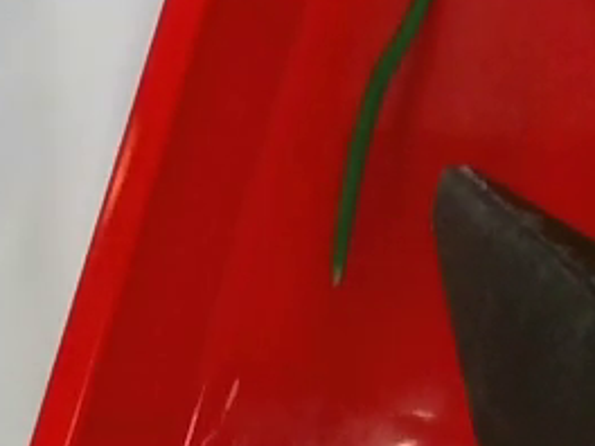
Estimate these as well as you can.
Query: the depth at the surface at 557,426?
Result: 0.102 metres
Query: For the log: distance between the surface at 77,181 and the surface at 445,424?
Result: 0.167 metres
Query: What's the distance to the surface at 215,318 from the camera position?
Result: 0.302 metres
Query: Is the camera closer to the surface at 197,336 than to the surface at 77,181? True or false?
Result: true
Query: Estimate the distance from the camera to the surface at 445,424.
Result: 0.286 metres
